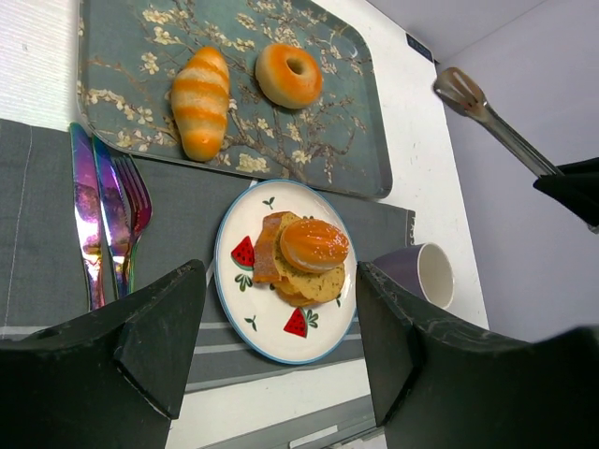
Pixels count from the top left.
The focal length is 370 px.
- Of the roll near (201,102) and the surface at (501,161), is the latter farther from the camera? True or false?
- True.
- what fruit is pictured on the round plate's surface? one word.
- watermelon
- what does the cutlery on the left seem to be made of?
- it looks like shiny metal with a rainbow finish.
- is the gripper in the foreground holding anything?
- no, its black fingers are open with nothing gripped between them.
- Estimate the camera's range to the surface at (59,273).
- Its depth is about 278 mm.
